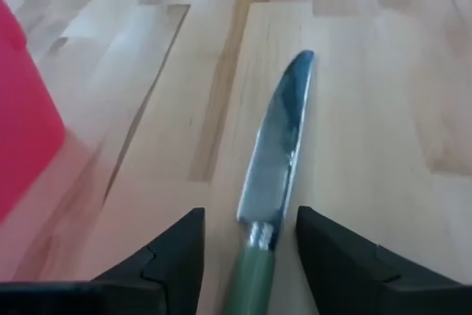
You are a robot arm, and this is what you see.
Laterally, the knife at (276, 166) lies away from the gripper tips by 9 millimetres right.
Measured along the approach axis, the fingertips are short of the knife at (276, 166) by 10 millimetres.
